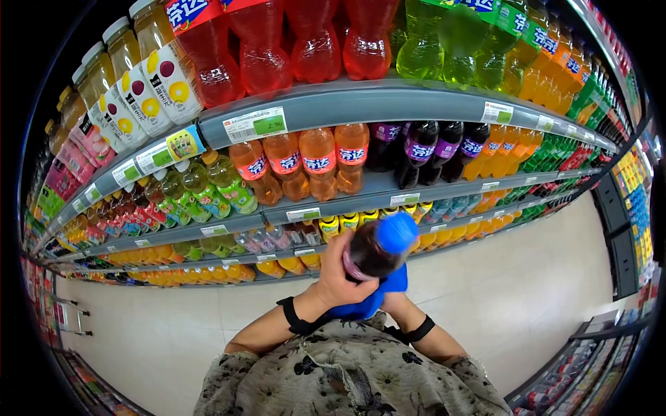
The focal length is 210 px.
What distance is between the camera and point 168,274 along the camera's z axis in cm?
88.2

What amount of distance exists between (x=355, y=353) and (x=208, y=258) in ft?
2.691

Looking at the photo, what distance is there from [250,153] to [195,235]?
0.350 meters

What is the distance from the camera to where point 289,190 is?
18.79 inches

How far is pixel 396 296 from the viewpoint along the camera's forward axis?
344 millimetres

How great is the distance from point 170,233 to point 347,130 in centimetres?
60.6

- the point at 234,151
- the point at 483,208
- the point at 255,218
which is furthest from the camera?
the point at 483,208

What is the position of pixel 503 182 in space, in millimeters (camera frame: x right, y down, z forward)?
(535, -101, 553)

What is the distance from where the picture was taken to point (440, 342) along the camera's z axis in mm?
322

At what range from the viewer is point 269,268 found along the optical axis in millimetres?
966

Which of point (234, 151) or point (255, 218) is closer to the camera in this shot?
point (234, 151)

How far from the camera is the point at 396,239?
0.160 m

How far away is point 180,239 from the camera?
0.525 meters

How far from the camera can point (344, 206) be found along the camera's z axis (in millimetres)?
694

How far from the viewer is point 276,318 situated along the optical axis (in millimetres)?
331

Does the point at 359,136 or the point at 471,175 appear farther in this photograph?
the point at 471,175

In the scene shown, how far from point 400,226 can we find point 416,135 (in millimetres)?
274

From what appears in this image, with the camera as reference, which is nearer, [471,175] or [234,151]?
[234,151]

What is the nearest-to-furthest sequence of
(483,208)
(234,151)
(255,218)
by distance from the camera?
(234,151) → (255,218) → (483,208)

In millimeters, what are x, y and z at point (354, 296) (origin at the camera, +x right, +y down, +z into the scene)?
(19, 123, 299)

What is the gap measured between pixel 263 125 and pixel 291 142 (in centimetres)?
10.7

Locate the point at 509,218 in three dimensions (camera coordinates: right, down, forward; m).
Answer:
(1.044, 0.035, 1.032)

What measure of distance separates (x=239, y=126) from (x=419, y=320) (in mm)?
431
